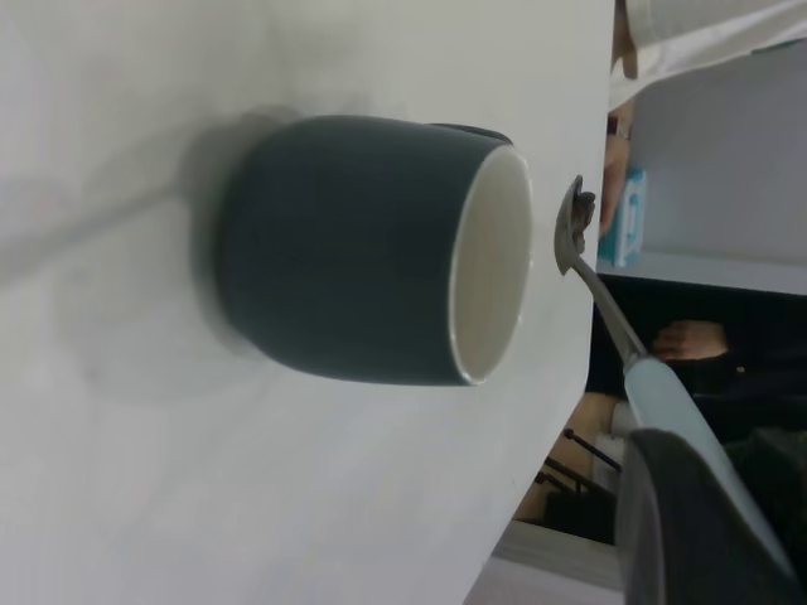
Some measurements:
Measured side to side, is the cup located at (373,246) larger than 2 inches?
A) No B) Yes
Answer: B
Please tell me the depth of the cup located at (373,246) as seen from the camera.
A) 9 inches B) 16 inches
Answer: A
